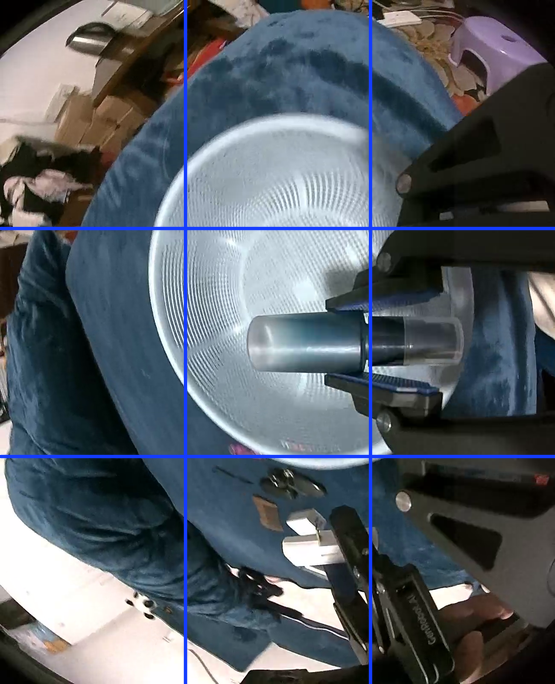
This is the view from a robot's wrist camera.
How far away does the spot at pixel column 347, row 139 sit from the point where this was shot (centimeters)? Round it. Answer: 11 cm.
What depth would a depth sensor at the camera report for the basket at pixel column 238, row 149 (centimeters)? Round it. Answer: 15 cm.
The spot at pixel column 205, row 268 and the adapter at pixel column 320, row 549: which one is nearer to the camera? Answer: The adapter at pixel column 320, row 549.
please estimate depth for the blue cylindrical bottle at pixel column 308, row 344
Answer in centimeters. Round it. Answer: 11 cm.
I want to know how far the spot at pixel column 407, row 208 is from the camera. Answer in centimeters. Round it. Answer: 7 cm.
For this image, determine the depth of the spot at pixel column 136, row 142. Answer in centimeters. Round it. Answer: 29 cm.
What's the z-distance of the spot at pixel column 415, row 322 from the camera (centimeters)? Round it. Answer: 10 cm.
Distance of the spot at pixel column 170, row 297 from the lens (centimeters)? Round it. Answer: 25 cm.
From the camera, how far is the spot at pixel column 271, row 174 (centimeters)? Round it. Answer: 19 cm.
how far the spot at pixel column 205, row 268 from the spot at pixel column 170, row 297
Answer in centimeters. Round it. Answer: 5 cm.
